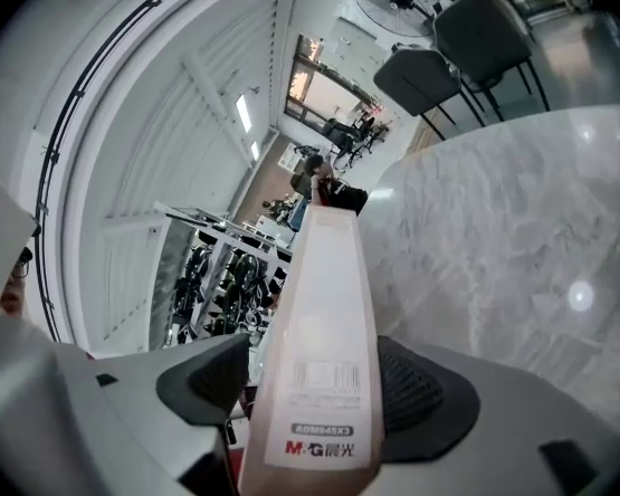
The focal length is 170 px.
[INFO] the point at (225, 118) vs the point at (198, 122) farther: point at (225, 118)
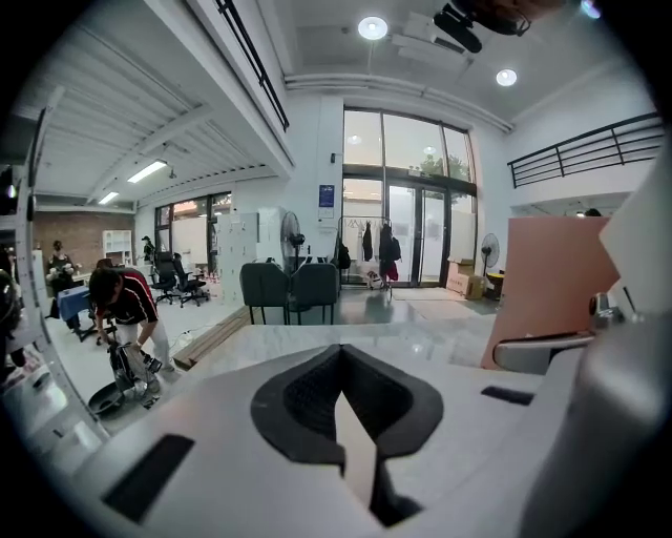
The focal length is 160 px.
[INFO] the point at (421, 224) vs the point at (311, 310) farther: point at (421, 224)
